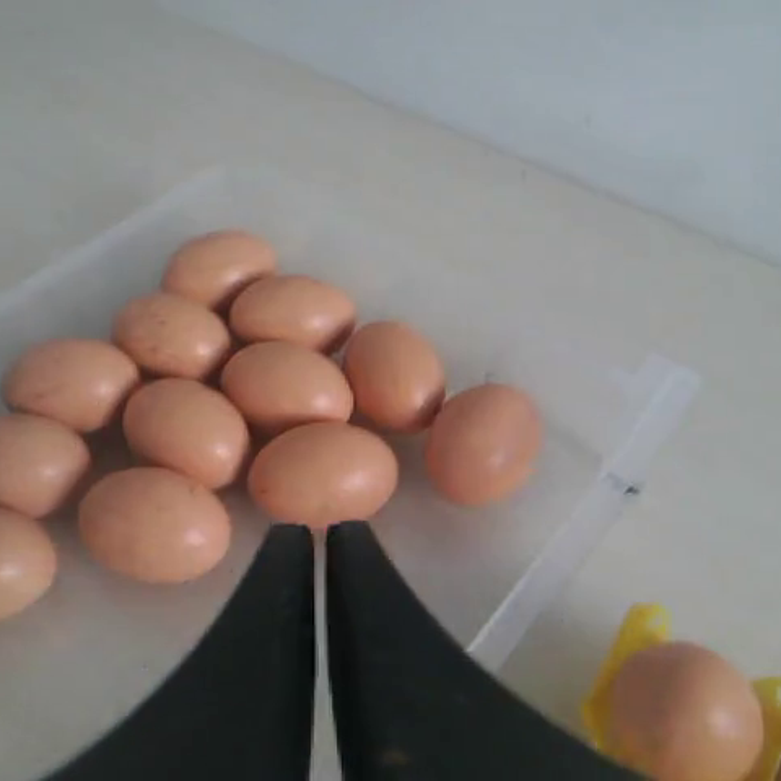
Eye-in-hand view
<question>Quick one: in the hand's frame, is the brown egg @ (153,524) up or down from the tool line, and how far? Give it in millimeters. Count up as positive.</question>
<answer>-80</answer>
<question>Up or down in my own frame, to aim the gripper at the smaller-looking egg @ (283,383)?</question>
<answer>down</answer>
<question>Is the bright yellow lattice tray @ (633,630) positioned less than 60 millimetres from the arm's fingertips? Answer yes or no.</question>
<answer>Yes</answer>
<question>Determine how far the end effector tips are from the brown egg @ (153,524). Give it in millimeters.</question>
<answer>175</answer>
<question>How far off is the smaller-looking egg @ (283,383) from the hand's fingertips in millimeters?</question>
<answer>212</answer>
